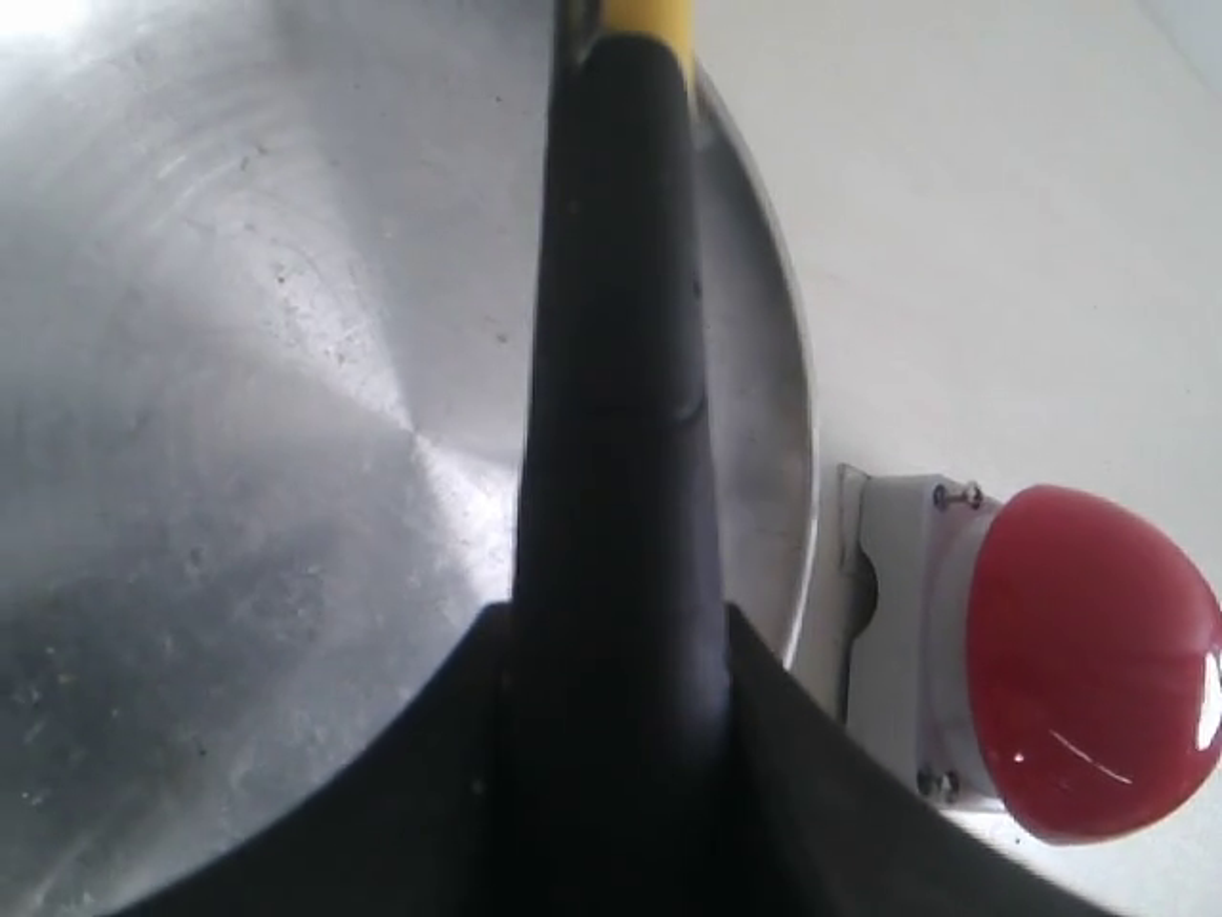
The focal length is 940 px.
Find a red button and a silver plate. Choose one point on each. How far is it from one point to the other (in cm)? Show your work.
Red button: at (1093, 616), depth: about 21.9 cm
Silver plate: at (270, 201), depth: about 15.5 cm
Gap in the image plane: about 18.6 cm
Depth gap = 21.9 - 15.5 = 6.4 cm
Straight-line distance = sqrt(gap in the image plane^2 + depth gap^2) = sqrt(18.6^2 + 6.4^2) = 19.7 cm
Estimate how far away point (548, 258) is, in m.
0.10
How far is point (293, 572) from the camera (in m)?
0.16
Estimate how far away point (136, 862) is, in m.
0.14
